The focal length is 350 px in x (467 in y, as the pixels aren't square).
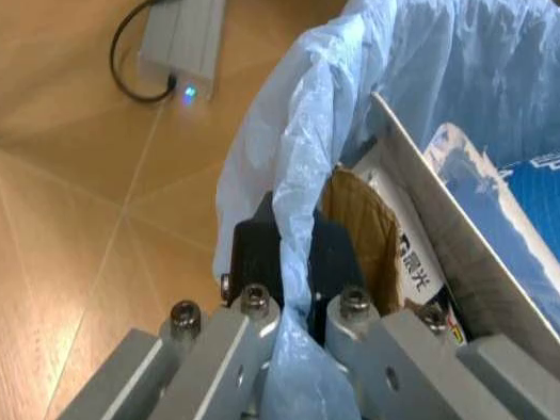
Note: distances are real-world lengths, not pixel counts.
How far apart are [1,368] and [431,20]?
520mm

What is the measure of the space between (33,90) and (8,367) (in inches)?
12.86

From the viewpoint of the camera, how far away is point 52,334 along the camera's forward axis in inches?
16.94

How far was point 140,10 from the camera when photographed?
24.03 inches

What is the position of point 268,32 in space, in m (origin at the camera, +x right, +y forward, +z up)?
(-0.028, 0.778, 0.300)

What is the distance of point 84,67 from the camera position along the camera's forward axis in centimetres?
57.8

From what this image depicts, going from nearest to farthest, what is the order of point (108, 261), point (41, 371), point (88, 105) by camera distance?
point (41, 371) → point (108, 261) → point (88, 105)

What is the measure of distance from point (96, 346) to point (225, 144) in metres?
0.33

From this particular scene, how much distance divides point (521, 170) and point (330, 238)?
0.13 m

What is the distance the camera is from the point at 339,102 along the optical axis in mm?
119

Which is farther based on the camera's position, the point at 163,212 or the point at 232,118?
the point at 232,118

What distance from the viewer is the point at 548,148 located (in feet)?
0.58

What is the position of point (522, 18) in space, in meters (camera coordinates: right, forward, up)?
(0.103, 0.153, 0.061)

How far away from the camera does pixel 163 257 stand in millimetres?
521

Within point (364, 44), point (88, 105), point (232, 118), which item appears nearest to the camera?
point (364, 44)

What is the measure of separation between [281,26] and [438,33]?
0.71 metres

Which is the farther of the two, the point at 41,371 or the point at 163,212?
the point at 163,212

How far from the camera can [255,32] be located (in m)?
0.76

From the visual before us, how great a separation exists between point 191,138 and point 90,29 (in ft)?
0.80

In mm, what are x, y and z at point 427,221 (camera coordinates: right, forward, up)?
(61, 147, -4)

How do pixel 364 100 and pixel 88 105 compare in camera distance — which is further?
pixel 88 105

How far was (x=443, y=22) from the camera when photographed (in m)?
0.15

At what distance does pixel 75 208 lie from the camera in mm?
494
